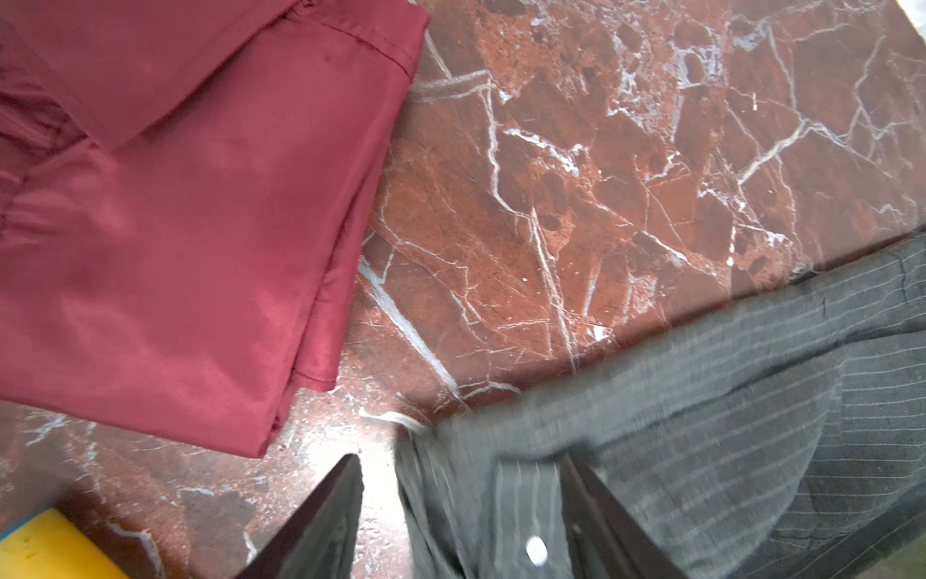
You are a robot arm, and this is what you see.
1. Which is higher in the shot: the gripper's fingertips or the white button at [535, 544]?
the gripper's fingertips
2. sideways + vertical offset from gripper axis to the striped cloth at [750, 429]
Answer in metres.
right 0.208 m; down 0.099 m
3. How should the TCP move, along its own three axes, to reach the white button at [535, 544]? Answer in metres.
right 0.047 m; down 0.131 m; forward 0.050 m
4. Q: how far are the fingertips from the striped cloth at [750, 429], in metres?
roughly 0.251 m
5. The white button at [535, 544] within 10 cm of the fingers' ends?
nope
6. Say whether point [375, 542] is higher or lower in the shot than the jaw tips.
lower
